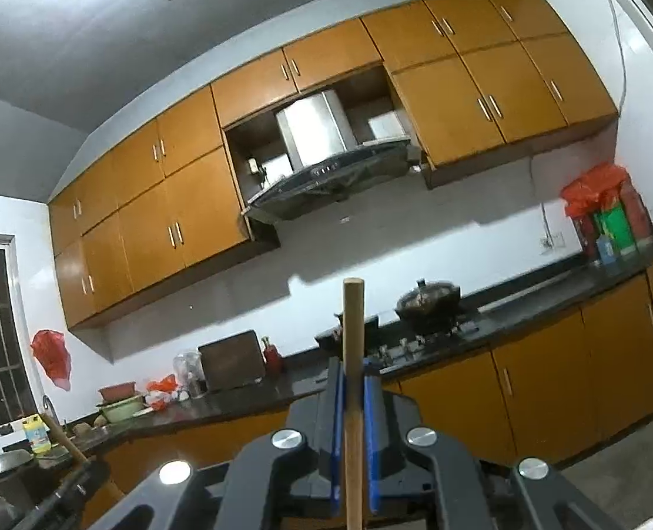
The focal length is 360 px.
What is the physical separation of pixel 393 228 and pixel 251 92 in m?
1.073

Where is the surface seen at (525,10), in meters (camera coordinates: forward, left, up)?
(1.418, -1.071, 1.454)

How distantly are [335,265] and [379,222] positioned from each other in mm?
335

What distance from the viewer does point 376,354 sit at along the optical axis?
1.533 meters

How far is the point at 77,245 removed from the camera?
6.655 feet

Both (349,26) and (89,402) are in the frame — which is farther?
(89,402)

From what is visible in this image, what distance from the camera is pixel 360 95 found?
1.877 meters

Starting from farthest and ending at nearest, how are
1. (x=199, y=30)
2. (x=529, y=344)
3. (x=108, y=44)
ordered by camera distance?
(x=199, y=30) > (x=108, y=44) > (x=529, y=344)

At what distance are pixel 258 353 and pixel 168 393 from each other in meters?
0.728

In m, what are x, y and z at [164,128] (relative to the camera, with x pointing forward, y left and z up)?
(1.875, 0.960, 0.803)

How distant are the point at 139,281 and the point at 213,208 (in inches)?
25.03

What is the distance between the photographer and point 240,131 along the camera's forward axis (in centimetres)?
185.1

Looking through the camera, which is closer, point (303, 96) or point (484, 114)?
point (484, 114)

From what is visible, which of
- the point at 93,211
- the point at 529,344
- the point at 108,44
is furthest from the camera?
the point at 93,211

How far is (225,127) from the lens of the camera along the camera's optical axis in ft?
5.854

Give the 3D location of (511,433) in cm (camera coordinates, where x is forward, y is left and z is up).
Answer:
(120.6, -73.8, -67.9)

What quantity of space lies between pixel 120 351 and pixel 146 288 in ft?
2.906

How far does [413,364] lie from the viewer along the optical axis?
1.312m

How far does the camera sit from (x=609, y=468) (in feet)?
3.168

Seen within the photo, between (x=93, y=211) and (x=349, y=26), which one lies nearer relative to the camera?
(x=349, y=26)

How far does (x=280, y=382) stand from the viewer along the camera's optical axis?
5.756 feet

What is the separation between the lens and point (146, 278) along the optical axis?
1.864 m

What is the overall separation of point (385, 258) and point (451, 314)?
52.7 cm
